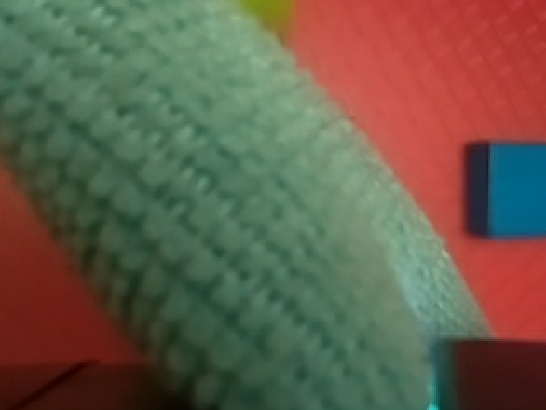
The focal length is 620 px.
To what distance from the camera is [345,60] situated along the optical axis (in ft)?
0.662

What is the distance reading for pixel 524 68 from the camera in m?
0.218

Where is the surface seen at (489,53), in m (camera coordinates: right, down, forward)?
(0.078, -0.055, 0.214)

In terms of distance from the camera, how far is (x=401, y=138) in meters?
0.208

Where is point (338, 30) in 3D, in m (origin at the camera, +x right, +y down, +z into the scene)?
(0.021, -0.058, 0.200)

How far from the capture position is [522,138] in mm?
219

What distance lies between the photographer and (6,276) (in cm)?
18.5

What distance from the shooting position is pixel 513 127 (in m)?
0.218

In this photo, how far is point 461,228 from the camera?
216 millimetres

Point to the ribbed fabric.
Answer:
(215, 261)

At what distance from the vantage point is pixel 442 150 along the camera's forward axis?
21.2 centimetres
